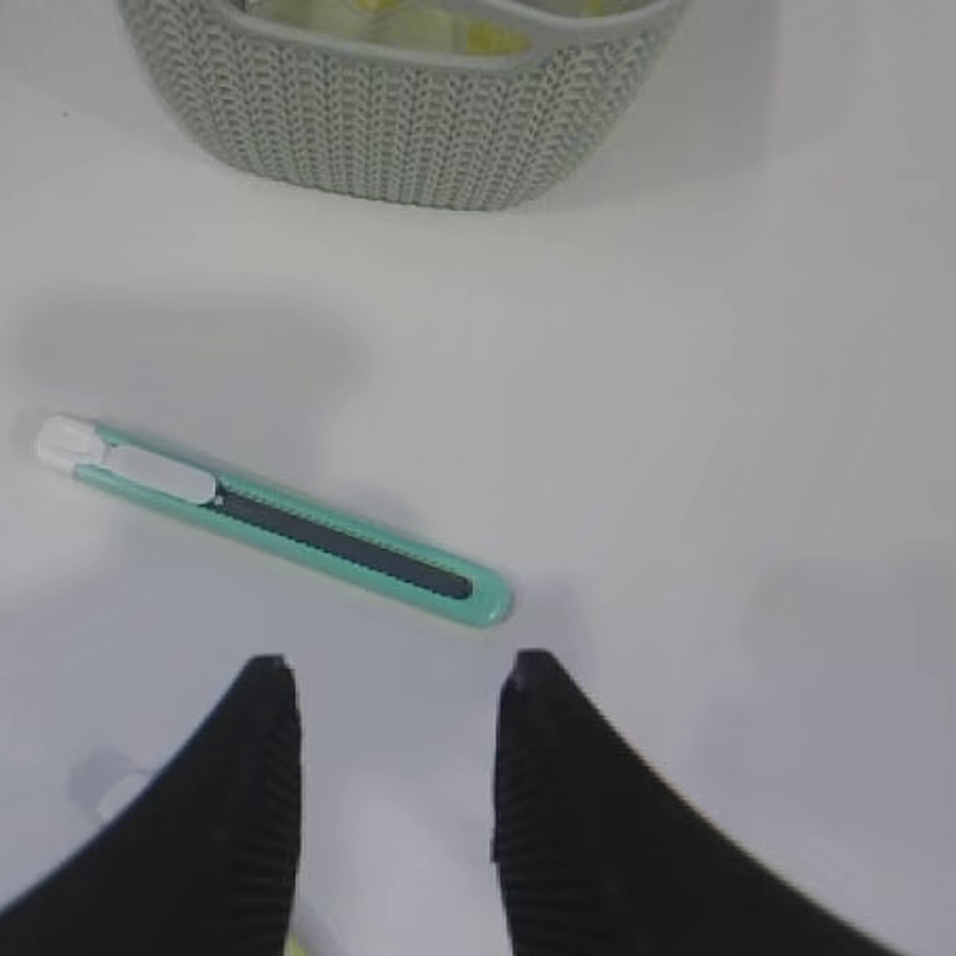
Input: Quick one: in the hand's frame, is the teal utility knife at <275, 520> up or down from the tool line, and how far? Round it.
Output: 2 in down
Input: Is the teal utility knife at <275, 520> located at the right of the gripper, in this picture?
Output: no
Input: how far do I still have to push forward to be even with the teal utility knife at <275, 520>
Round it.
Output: 5 in
